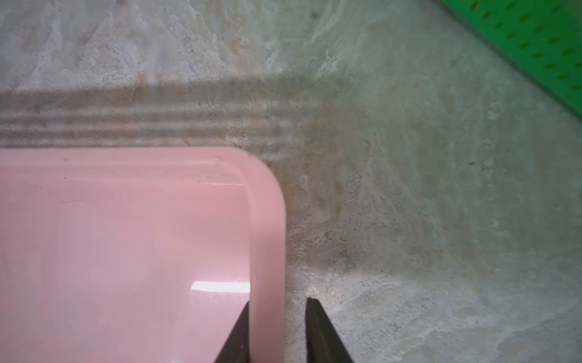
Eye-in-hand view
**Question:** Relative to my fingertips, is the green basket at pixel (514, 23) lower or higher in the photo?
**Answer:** higher

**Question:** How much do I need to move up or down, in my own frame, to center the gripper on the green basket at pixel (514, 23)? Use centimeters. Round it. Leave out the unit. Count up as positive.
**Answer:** 11

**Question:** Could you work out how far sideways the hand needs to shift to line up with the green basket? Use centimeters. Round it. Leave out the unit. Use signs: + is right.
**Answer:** 12

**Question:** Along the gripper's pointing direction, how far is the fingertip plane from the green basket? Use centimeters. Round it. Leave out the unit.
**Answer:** 7

